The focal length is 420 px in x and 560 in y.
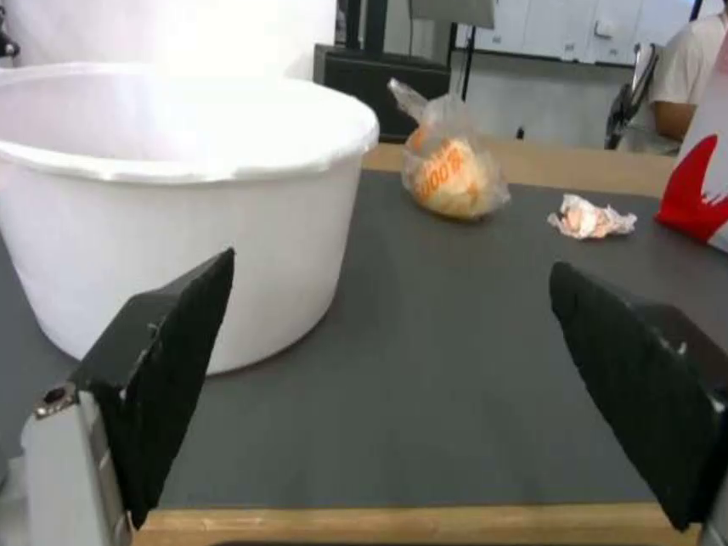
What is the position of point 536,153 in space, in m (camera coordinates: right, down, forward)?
(0.297, -0.155, 0.713)

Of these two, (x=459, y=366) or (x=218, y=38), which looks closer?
(x=459, y=366)

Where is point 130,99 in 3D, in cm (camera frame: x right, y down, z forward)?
(-17.7, -9.8, 30.7)

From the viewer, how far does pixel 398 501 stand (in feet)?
0.576

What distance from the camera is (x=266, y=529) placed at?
0.529 feet

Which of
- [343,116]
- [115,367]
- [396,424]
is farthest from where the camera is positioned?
[343,116]

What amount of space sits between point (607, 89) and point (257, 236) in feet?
11.603

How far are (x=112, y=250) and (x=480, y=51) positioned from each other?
2.905 meters

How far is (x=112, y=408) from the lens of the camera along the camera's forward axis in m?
0.074

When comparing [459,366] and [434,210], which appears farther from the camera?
[434,210]

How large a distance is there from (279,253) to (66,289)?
9.6 cm

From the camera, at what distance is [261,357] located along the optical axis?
0.224 metres

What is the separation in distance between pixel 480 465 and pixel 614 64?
3.323 metres

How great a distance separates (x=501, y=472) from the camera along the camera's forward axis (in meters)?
0.192

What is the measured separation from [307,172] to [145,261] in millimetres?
74

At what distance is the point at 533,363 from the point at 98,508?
0.805ft

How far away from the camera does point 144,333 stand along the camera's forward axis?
0.086 metres

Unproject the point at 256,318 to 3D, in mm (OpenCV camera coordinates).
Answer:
(-54, 17, 208)

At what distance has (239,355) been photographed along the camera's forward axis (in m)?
0.214

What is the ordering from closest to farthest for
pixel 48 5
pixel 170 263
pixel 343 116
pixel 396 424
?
1. pixel 170 263
2. pixel 396 424
3. pixel 343 116
4. pixel 48 5

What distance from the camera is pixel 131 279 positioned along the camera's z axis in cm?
17.7

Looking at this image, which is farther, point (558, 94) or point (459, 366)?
point (558, 94)

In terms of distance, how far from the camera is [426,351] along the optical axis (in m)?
0.254
